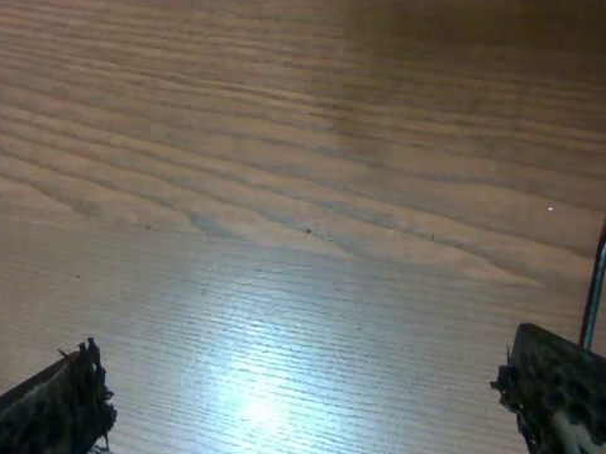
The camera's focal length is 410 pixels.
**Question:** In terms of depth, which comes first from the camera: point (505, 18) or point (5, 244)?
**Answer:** point (505, 18)

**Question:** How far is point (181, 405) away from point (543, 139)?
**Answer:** 0.27 m

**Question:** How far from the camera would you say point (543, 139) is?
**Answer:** 0.23 m

